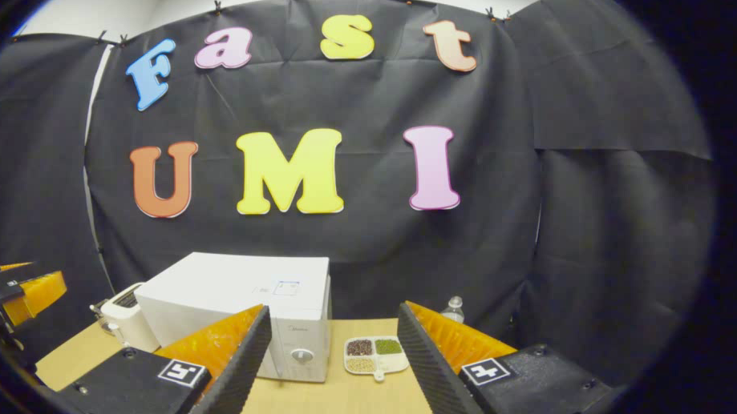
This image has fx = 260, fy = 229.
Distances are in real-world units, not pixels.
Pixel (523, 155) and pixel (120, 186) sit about 157 centimetres from each other.
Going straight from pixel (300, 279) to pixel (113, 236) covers 91 centimetres.
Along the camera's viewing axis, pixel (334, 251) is 85 centimetres out.
